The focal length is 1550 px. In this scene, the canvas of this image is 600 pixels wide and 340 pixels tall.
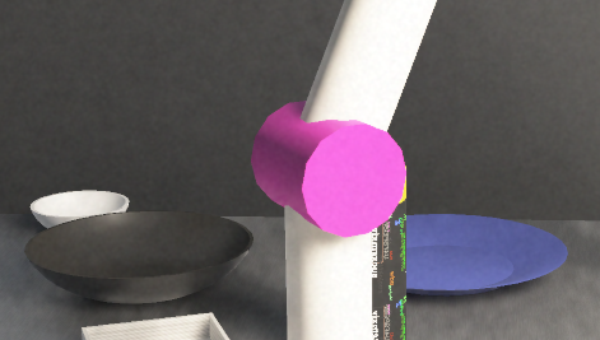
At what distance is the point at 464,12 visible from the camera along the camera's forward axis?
153.4 centimetres

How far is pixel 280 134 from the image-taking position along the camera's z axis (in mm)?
932

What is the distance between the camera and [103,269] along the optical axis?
4.467 ft

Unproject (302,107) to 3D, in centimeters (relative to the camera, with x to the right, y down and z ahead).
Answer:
(0.2, -3.8, 94.6)

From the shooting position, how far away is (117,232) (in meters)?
1.397

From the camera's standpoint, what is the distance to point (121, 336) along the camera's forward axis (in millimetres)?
1180

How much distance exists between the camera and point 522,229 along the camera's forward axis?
1404 mm

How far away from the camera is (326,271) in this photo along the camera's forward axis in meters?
0.929

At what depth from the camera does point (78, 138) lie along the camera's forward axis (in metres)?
1.611

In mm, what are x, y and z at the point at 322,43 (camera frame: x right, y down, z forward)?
(23, -127, 1558)

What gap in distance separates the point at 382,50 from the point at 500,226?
1.778 ft

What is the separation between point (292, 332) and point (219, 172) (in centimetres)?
66.3
